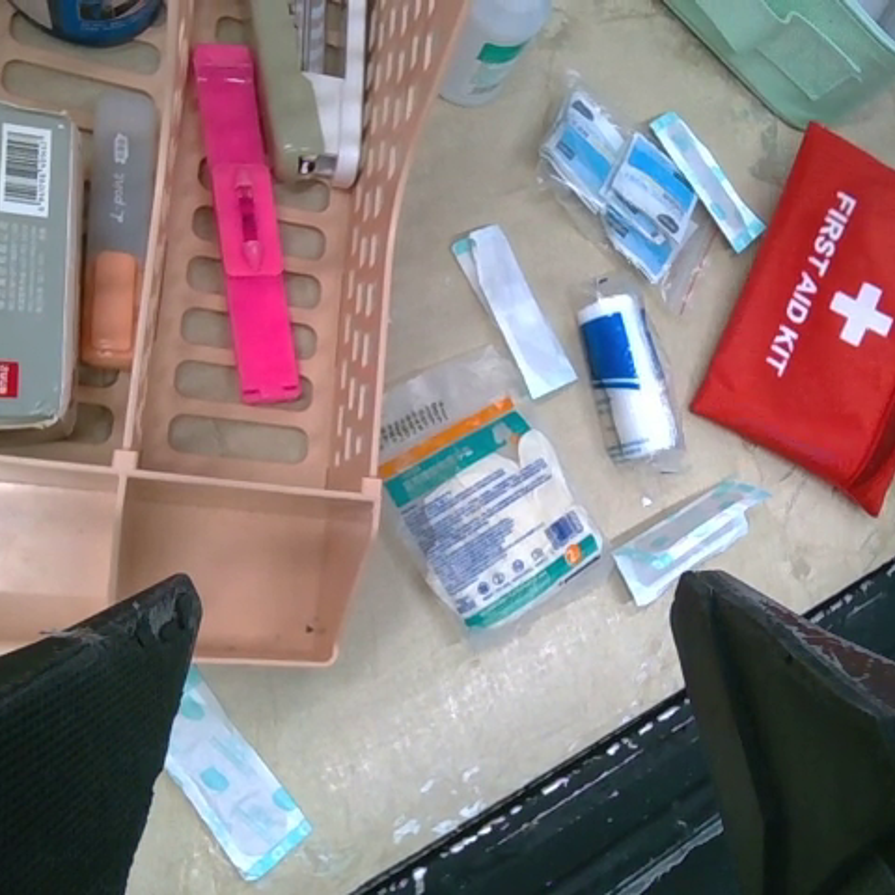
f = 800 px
The true width of the bandage roll is three centimetres.
At full length, the bandage roll measures close to eight centimetres.
The camera is separated from the red pouch by forty-five centimetres.
